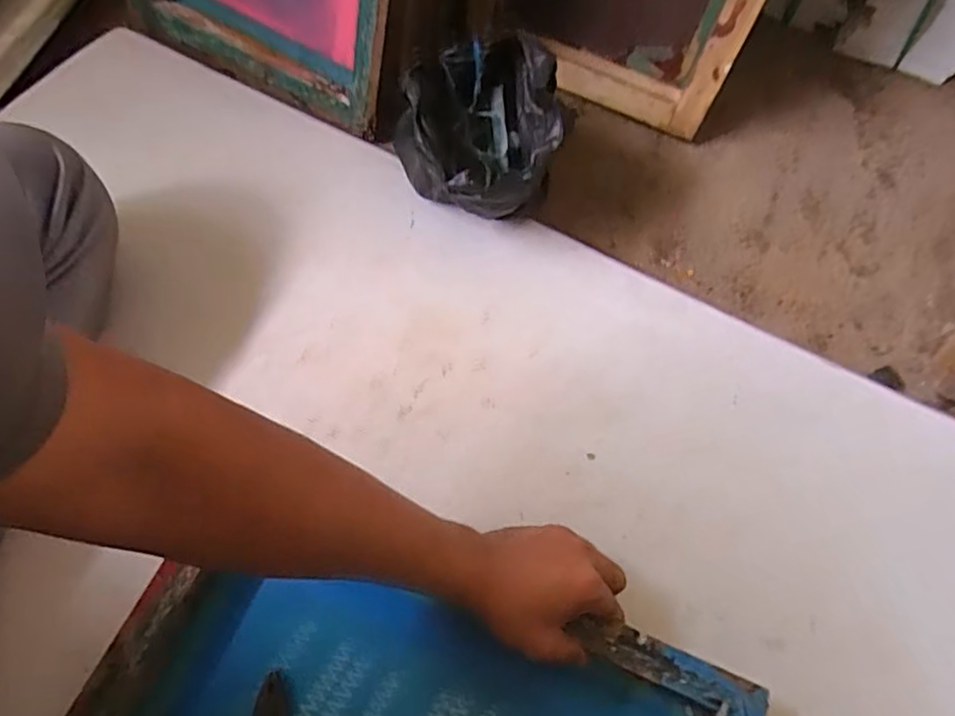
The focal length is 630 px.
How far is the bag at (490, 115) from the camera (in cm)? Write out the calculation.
Opposite edges: (507, 33), (507, 220)
Physical size ≈ 19.0 cm
Apparent size = 220 − 33 = 187 px
Distance = focal length × physical size / apparent size = 630 × 19.0 / 187 = 64.0 cm
